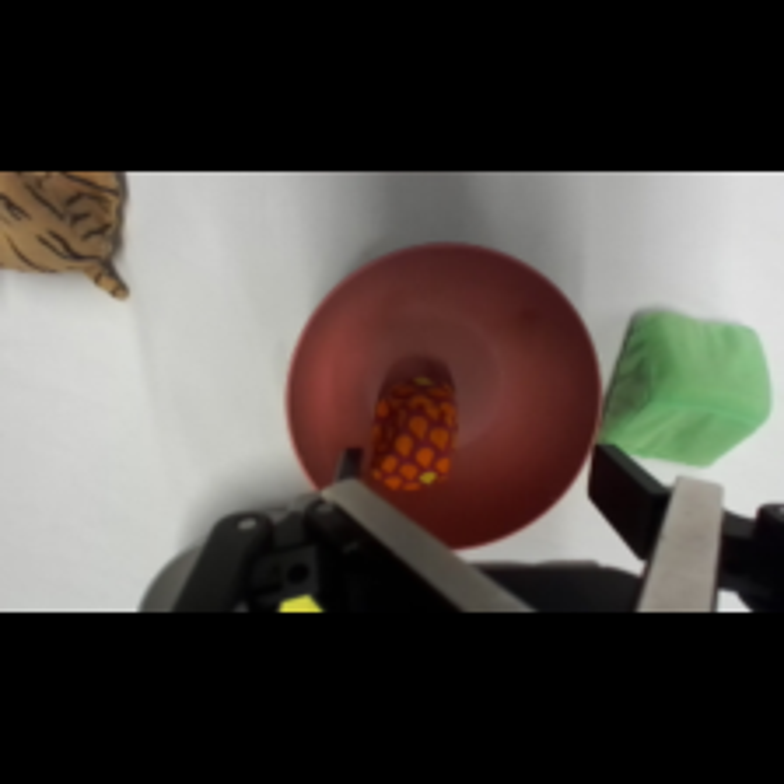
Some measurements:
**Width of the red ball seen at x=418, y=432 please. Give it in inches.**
1.9 in

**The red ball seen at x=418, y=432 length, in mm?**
72 mm

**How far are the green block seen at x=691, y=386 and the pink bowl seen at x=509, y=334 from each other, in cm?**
10.6 cm

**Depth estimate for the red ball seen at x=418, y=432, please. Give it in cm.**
25.0 cm

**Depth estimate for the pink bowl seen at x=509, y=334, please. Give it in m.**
0.268 m

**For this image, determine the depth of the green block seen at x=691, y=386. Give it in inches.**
9.5 in

